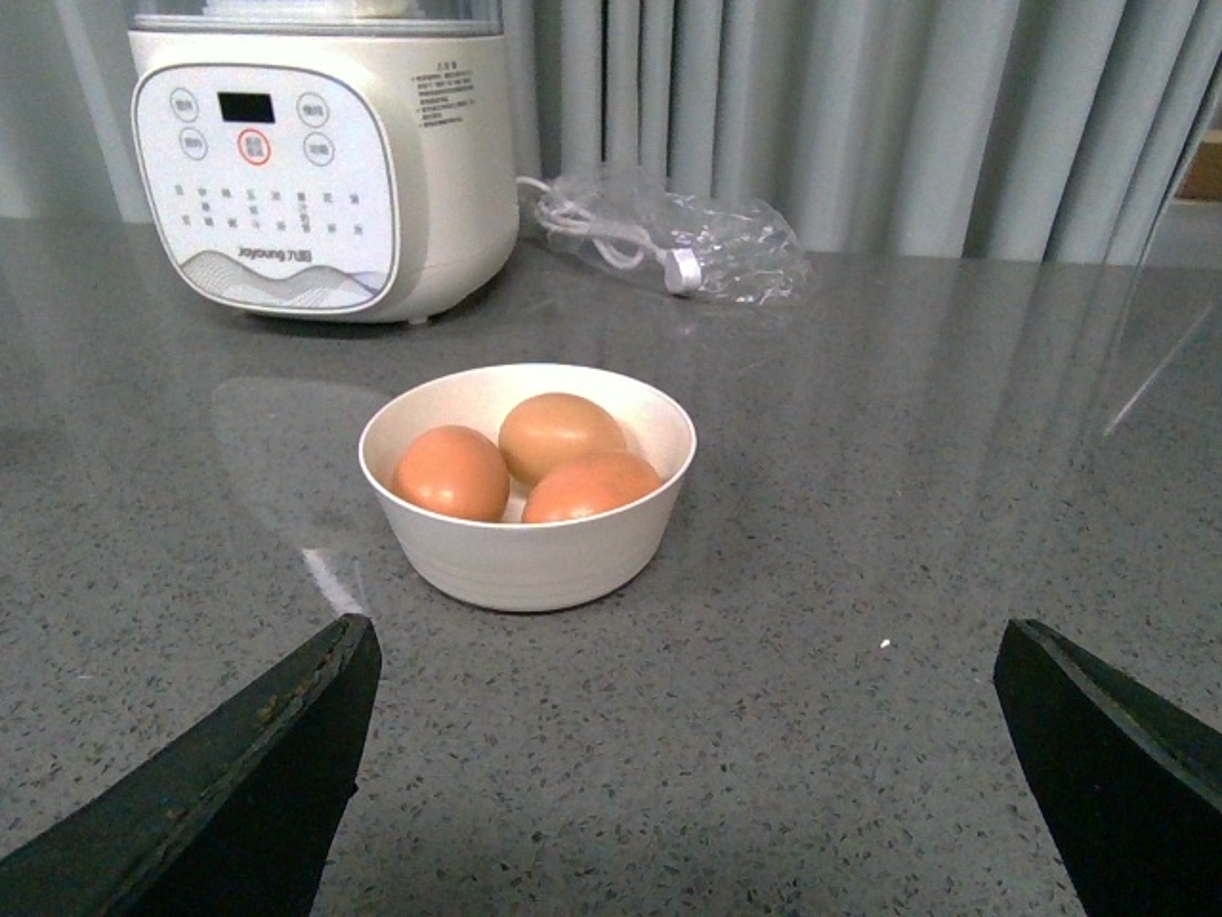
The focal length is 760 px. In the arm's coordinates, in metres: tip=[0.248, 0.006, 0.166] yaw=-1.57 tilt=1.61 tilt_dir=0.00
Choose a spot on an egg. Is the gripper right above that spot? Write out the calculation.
Egg: pixel (451, 472)
Spot straight below the gripper: below the image
Gap right in the image ≈ -0.065 m
Gap up in the image ≈ 0.150 m
Image right, in the arm's axes = (cos(yaw), sin(yaw)) = (cos(-1.57), sin(-1.57)) = (0.001, -1.000)
Image up, in the arm's axes = (-sin(yaw), cos(yaw)) = (1.000, 0.001)
Move = gap right × image right + gap up × image up = -0.065 × (0.001, -1.000) + 0.150 × (1.000, 0.001) = (0.150, 0.065) m
Target = tip + move = (0.248, 0.006) + (0.150, 0.065) = (0.398, 0.071) m
Length of the move = √(0.150² + 0.065²) = 0.163 m
Lined up (within 0.02 m)? 0.163 ≥ 0.02, so no
